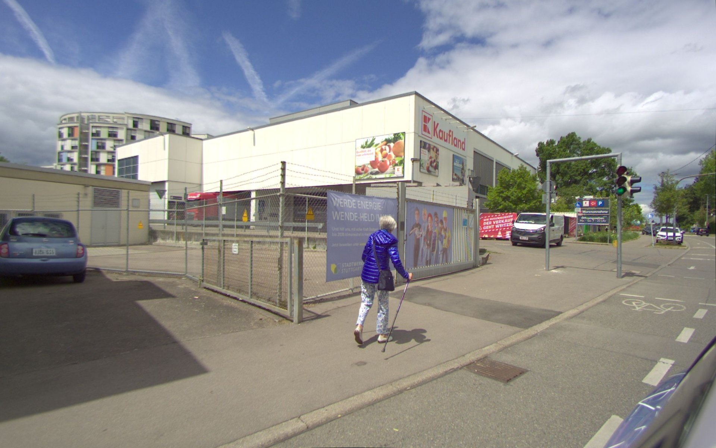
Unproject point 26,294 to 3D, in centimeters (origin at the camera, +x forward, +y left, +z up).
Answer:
(722, 638, -139)

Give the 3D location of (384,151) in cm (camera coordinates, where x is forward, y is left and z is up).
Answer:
(3146, -267, 554)

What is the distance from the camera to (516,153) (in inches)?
2073

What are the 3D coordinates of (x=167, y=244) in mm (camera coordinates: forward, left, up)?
(24066, 12051, -1544)

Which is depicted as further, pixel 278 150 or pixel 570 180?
pixel 570 180

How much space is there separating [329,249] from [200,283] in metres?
3.94

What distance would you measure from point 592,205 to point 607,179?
40.0 metres

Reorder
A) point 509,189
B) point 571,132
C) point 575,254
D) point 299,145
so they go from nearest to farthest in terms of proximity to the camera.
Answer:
point 575,254 < point 509,189 < point 299,145 < point 571,132

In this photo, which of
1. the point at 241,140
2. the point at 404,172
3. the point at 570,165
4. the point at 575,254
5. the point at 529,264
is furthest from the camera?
the point at 570,165

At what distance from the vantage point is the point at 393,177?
102 ft

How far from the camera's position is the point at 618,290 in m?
8.68

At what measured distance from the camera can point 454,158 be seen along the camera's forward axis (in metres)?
36.1

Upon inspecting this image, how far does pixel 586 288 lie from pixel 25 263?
12.4 meters

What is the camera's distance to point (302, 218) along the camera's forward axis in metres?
6.40

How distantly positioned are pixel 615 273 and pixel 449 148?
25342 mm

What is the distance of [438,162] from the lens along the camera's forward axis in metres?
33.2

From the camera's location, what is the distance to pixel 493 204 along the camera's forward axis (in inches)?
1432

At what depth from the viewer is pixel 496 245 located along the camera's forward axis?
63.7ft

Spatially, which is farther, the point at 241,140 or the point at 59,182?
the point at 241,140

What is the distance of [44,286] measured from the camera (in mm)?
8058

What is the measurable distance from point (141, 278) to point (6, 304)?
13.5 feet

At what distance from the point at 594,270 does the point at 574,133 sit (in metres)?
63.9

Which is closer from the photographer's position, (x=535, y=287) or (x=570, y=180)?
(x=535, y=287)
